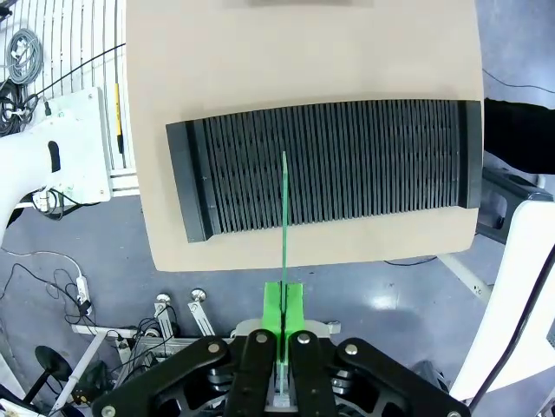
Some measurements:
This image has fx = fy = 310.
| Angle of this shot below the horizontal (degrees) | 73 |
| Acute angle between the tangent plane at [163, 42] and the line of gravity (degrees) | 90 |
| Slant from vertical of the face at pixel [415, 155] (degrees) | 90 |
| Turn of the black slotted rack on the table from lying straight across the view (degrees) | 7 |
